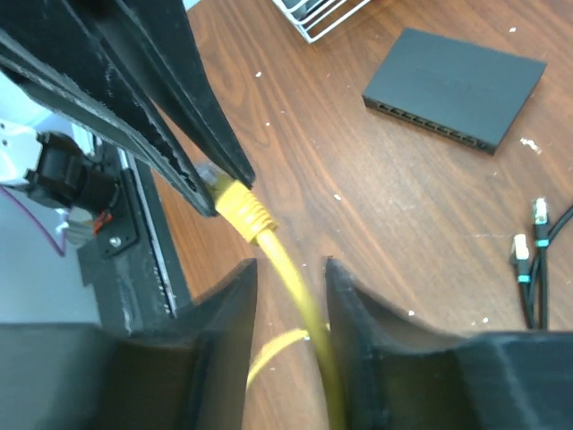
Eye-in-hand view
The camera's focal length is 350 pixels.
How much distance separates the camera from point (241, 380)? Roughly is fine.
9 cm
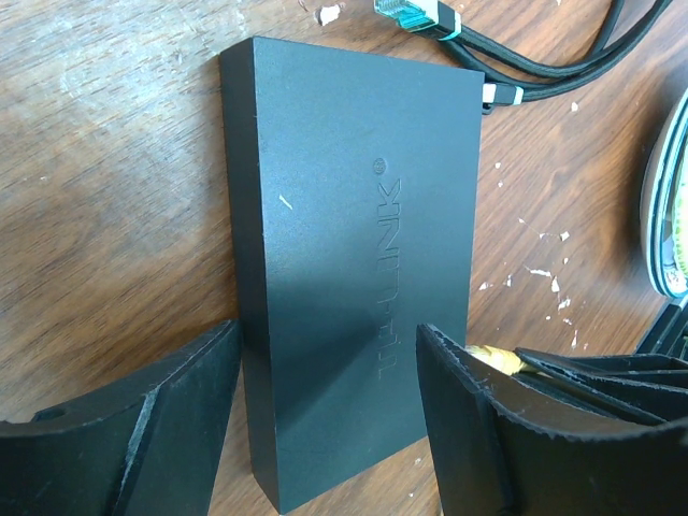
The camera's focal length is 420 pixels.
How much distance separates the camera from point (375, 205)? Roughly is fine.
14 cm
